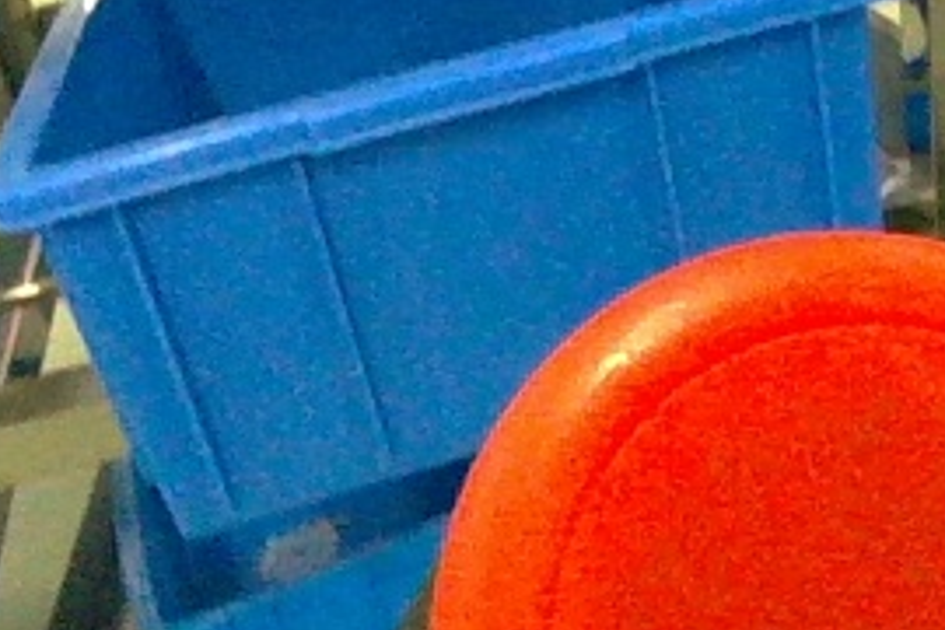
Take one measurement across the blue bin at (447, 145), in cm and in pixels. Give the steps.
Real size ≈ 31.0 cm
Opposite edges: (58, 265), (861, 18)
Size in the image = √((861 - 58)² + (265 - 18)²) = 840 px
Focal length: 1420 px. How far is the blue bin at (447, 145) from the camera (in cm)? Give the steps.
Distance from the camera = focal length · real size / size in the image = 1420 · 31.0 / 840 = 52.4 cm
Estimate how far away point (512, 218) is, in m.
0.539
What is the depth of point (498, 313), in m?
0.557
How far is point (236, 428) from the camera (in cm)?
54.7
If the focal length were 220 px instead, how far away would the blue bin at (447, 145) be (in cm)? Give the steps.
Distance from the camera = focal length · real size / size in the image = 220 · 31.0 / 840 = 8.1 cm
